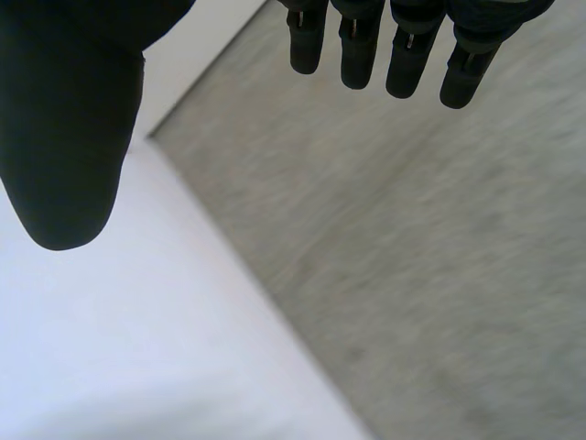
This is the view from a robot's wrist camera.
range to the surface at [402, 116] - 27.8in
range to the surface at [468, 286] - 23.0in
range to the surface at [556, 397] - 19.8in
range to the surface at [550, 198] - 22.3in
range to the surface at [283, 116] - 32.8in
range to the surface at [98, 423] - 10.3in
